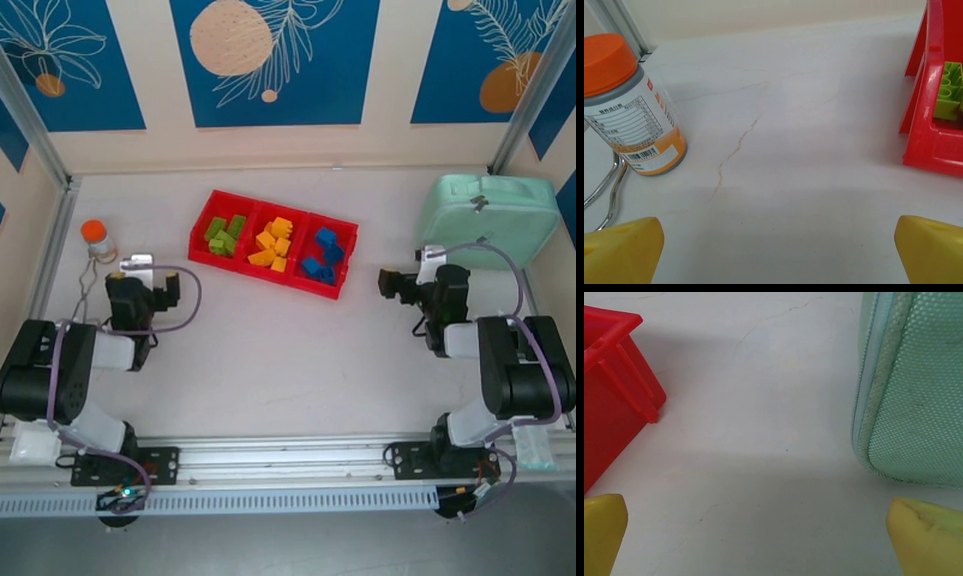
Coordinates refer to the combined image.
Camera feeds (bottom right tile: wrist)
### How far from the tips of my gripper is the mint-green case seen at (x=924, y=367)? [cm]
Measured at the fingertips, my distance to the mint-green case seen at (x=924, y=367) is 7.3cm.

